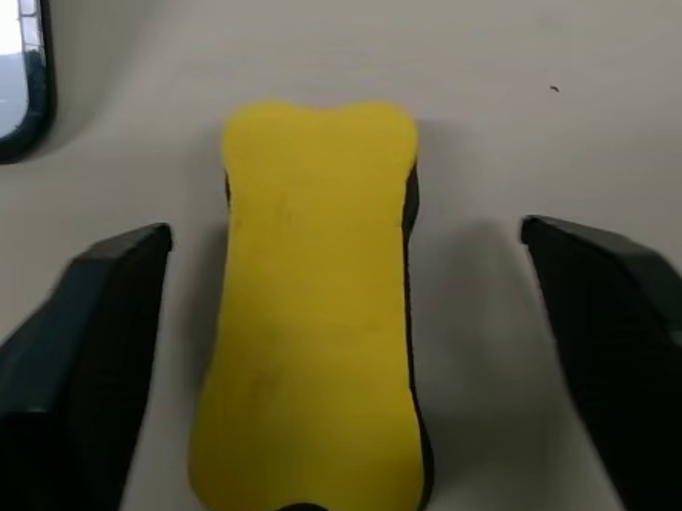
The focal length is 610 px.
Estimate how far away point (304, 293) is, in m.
0.10
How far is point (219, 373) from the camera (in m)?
0.09
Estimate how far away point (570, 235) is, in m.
0.09
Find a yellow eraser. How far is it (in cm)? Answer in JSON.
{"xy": [307, 419], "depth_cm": 8.9}
